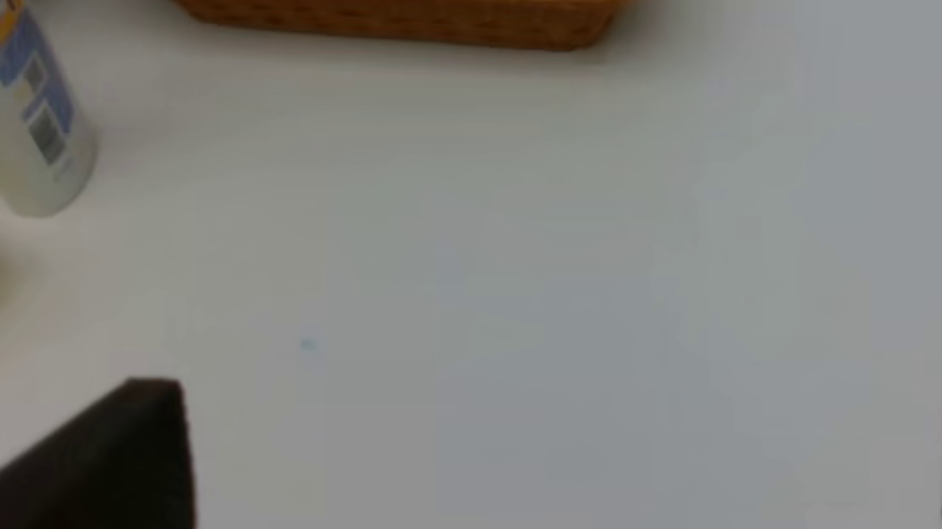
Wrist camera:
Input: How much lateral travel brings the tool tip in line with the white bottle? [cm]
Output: Left 22.4cm
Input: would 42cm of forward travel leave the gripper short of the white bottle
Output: No
